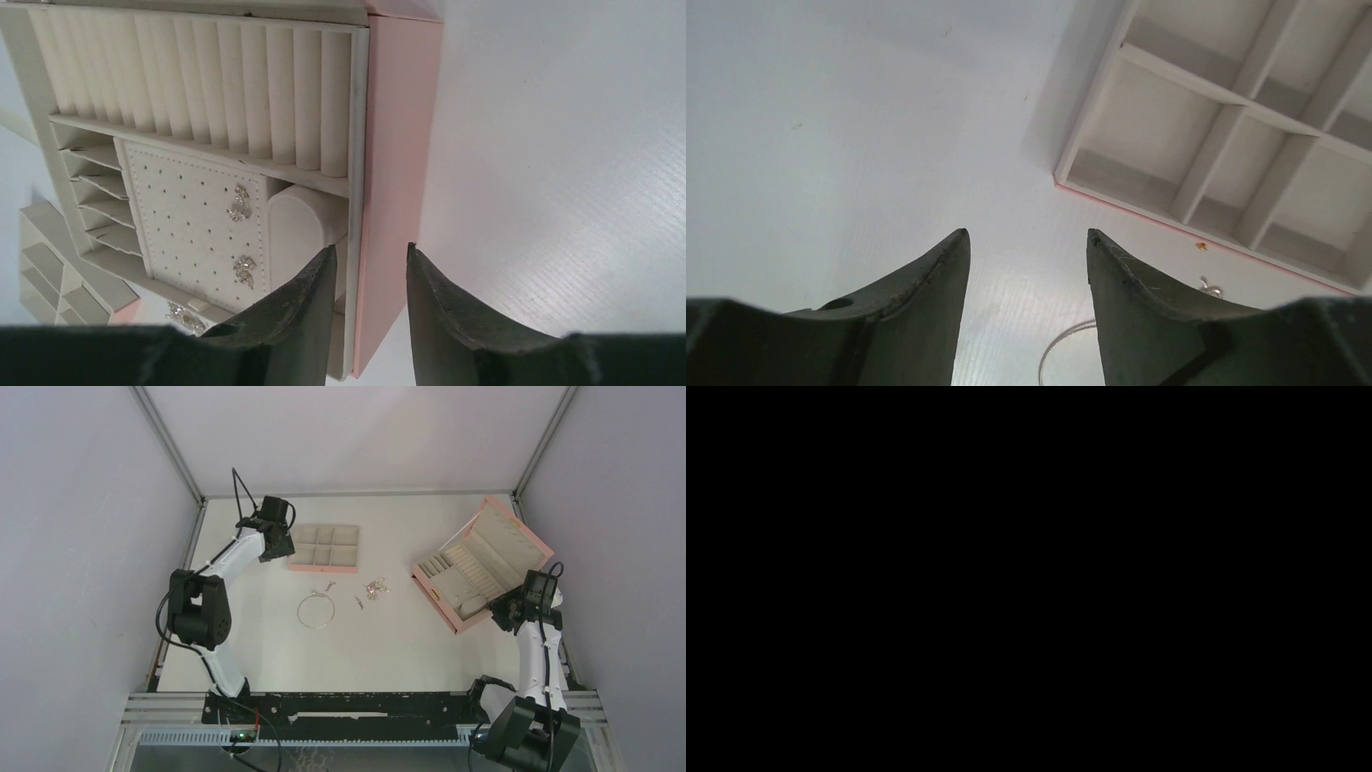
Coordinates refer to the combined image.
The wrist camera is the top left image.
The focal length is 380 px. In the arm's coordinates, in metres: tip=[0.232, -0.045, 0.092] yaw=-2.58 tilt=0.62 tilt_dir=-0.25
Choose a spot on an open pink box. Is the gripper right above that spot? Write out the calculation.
Open pink box: pixel (394, 131)
Spot straight below the gripper: (437, 180)
Error right in the picture ≈ -0.005 m
Error up in the picture ≈ 0.041 m
Picture right, in the arm's axes = (cos(yaw), sin(yaw)) = (cos(-2.58), sin(-2.58)) = (-0.846, -0.533)
Picture up, in the arm's axes = (-sin(yaw), cos(yaw)) = (0.533, -0.846)
Move = error right × picture right + error up × picture up = -0.005 × (-0.846, -0.533) + 0.041 × (0.533, -0.846) = (0.026, -0.032) m
Target = tip + move = (0.232, -0.045) + (0.026, -0.032) = (0.258, -0.077) m
Length of the move = √(0.026² + (-0.032)²) = 0.041 m
Lined up (within 0.02 m)? 0.041 ≥ 0.02, so no
